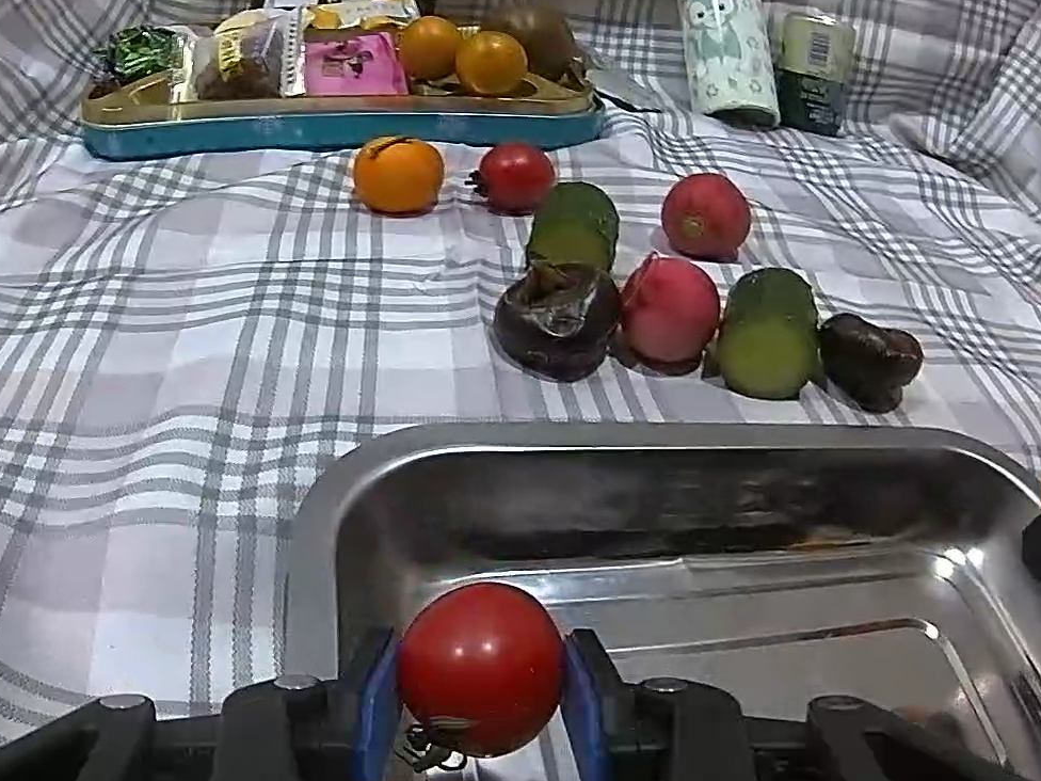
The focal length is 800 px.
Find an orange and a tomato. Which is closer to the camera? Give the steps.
Orange: at (395, 173), depth ≈ 33.8 cm
Tomato: at (483, 654), depth ≈ 13.6 cm
Compare the depths: 13.6 < 33.8
Answer: tomato
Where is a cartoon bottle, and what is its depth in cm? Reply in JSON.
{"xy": [726, 48], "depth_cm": 49.2}
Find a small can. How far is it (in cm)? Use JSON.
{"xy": [815, 48], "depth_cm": 50.1}
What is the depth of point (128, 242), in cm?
31.1
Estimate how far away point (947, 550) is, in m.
0.25
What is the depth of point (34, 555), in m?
0.19
